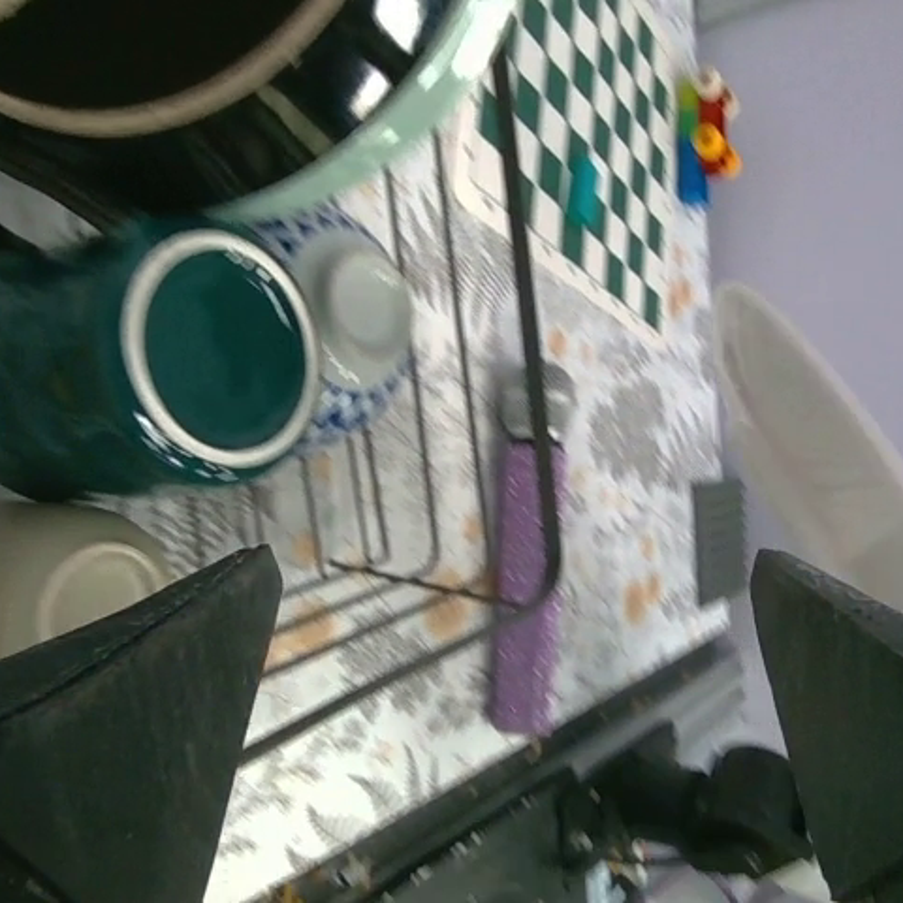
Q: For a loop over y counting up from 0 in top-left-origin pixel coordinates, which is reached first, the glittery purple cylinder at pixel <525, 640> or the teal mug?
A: the teal mug
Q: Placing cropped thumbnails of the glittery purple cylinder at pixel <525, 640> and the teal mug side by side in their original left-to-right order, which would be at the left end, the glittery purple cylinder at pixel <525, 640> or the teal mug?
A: the teal mug
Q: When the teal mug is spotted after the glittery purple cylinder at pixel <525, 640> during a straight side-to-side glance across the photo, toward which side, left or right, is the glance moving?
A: left
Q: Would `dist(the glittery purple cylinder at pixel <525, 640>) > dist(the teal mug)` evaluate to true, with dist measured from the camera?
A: yes
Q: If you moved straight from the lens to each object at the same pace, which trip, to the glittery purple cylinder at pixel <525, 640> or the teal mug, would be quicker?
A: the teal mug
